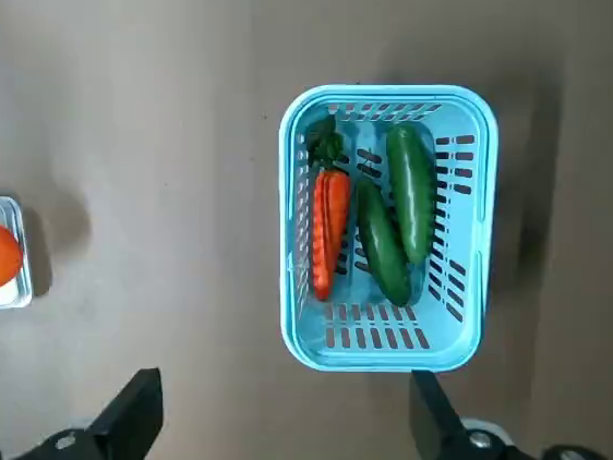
Tell me if pixel (386, 56) is nearer to the camera than 200 millimetres. True or false?

false

Please tell me the depth of pixel (117, 69) as seen from the camera. Spell it out.

five hundred eighteen millimetres

Give an estimate of the distance between pixel (117, 69) and pixel (386, 56). Spell it out.

three hundred thirty millimetres

Q: distance between pixel (572, 96) and pixel (397, 394)? Spell it out.

four hundred forty-nine millimetres

Identify the one closer to the camera: pixel (62, 331) or pixel (572, 96).

pixel (572, 96)

Along the viewing direction, how far away is pixel (22, 342)? Spell it out.

five hundred ninety-three millimetres

How far does pixel (397, 394) lie from the point of view of this shot? Spell it out.

five hundred ninety-two millimetres

How far does pixel (62, 331) sit from pixel (22, 342)? Spell it out.

sixty-one millimetres

